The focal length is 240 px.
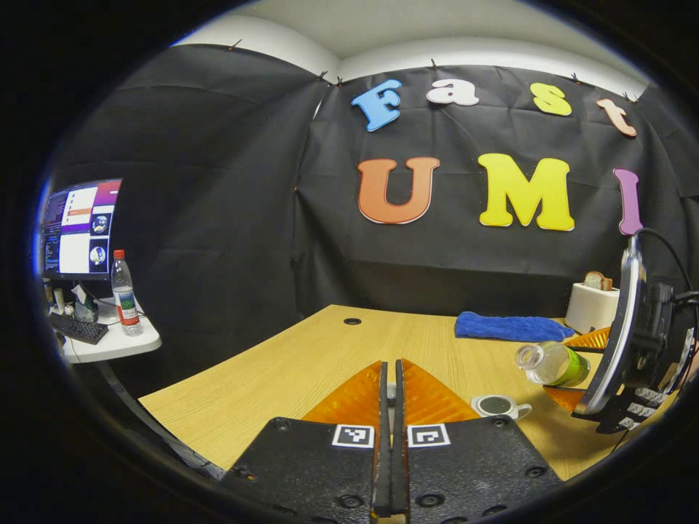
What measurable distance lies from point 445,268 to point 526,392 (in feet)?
1.758

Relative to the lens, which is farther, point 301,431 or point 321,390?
point 321,390

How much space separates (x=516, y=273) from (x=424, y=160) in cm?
58.5

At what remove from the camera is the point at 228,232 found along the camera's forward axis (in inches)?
31.01

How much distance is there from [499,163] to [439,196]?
0.274 m

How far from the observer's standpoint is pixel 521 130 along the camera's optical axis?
1.877 feet

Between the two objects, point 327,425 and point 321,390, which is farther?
point 321,390

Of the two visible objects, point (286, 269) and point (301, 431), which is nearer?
point (301, 431)

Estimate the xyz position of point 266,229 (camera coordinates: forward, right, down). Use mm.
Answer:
(901, -344, -148)

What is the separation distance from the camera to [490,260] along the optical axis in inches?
26.01

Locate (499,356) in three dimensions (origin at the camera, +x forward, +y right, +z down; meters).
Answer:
(0.411, 0.333, 0.250)

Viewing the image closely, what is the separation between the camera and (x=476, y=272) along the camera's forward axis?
2.233 ft

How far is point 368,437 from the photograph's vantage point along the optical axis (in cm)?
6.1

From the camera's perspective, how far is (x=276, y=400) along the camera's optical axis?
0.958 ft

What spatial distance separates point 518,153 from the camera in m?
0.591

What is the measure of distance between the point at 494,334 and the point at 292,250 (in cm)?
85.0

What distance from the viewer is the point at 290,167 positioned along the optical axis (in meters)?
0.954
